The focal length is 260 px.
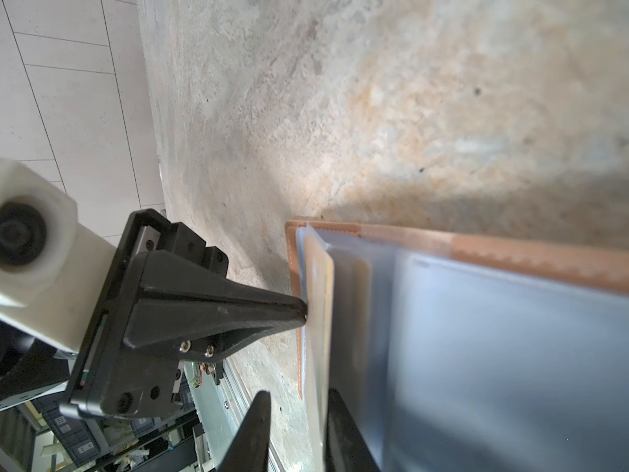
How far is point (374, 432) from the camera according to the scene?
0.095 m

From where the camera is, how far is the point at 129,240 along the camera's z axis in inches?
5.42

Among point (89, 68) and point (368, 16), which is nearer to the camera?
point (368, 16)

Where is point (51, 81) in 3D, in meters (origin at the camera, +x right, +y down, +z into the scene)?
(-0.437, -0.241, 0.422)

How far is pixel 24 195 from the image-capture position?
0.077 m

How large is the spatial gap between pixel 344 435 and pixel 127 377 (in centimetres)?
10.0

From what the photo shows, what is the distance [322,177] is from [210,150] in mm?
162

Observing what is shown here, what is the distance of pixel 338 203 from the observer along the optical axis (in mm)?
116

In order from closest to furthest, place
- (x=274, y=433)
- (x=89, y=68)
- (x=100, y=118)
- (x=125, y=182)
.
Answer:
(x=274, y=433) → (x=89, y=68) → (x=100, y=118) → (x=125, y=182)

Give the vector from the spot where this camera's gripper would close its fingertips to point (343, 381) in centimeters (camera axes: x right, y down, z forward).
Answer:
(2.0, -0.4, 1.0)

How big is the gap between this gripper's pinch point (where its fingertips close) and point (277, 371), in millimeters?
121

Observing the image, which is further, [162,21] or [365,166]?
[162,21]

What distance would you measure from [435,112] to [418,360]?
67mm

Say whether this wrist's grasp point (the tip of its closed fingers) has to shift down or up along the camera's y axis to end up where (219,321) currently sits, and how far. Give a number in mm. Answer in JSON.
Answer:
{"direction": "up", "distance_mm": 21}

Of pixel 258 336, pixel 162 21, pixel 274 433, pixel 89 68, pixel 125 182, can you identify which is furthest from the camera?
pixel 125 182

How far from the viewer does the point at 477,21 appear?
2.72 inches

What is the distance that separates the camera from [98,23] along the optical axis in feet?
1.412

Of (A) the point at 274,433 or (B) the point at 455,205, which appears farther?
(A) the point at 274,433

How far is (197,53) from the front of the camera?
0.226m

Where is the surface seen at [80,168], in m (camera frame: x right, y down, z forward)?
(-0.455, -0.122, 0.485)

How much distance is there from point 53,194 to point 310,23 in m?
0.114

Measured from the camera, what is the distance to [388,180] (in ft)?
0.309

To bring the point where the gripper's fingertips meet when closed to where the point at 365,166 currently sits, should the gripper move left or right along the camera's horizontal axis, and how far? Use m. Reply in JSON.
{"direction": "right", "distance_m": 0.027}

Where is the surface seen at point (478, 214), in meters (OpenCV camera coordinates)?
(0.042, -0.005, 0.074)

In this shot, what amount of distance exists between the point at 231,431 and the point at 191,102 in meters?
0.404

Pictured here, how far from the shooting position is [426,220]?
85mm

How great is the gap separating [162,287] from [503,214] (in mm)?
128
